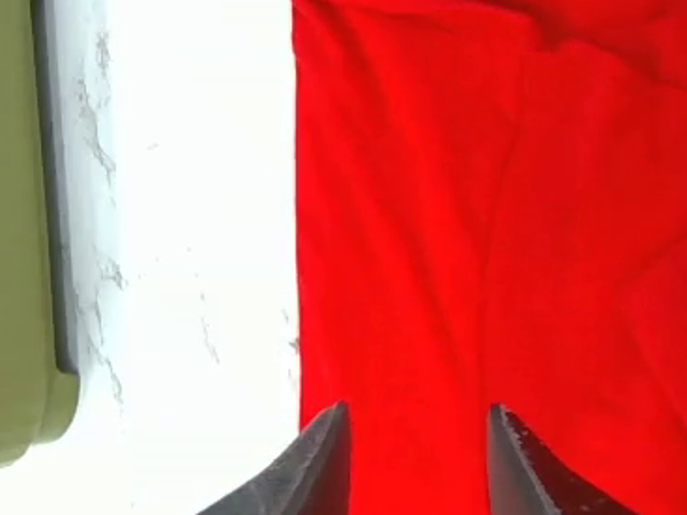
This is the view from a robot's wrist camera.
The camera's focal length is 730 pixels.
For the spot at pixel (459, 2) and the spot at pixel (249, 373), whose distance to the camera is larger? That's the spot at pixel (249, 373).
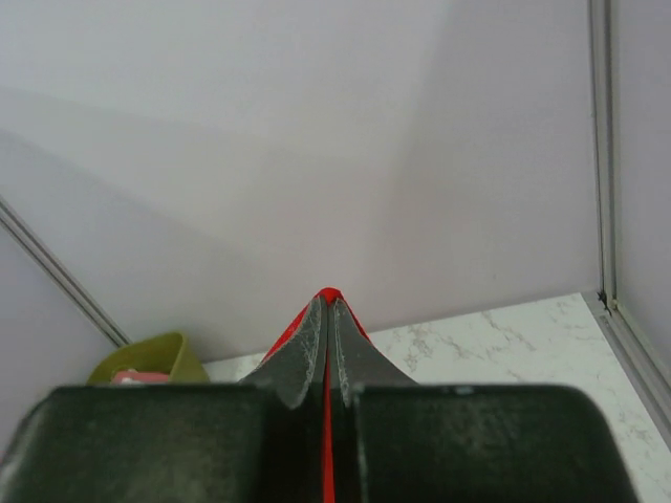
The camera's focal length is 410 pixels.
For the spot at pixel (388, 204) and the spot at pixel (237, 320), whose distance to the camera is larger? That's the spot at pixel (237, 320).
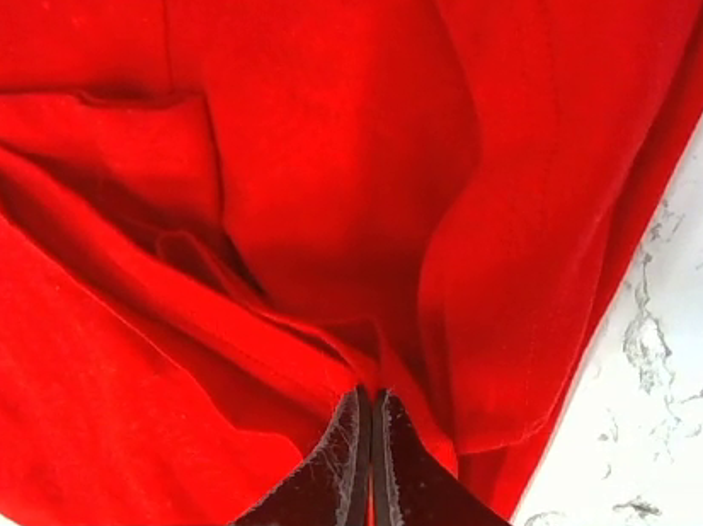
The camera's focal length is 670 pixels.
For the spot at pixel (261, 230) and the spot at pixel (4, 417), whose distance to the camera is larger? That's the spot at pixel (4, 417).
